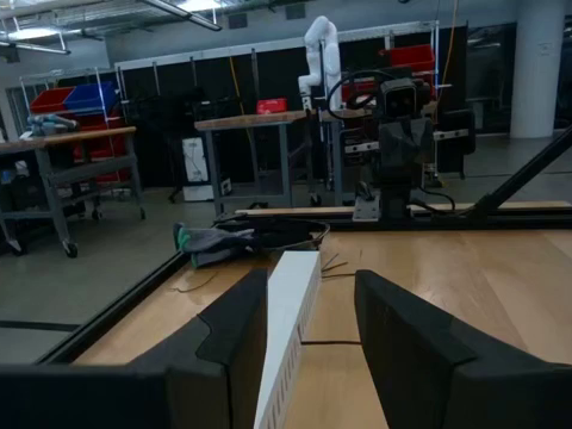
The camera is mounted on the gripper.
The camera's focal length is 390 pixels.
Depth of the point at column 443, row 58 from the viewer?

Estimated at 3.53 m.

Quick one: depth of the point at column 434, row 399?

Somewhere near 0.07 m.

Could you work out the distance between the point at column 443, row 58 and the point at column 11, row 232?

Close to 3.99 m.

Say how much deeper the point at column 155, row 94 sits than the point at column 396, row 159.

It's 3.25 m farther away.

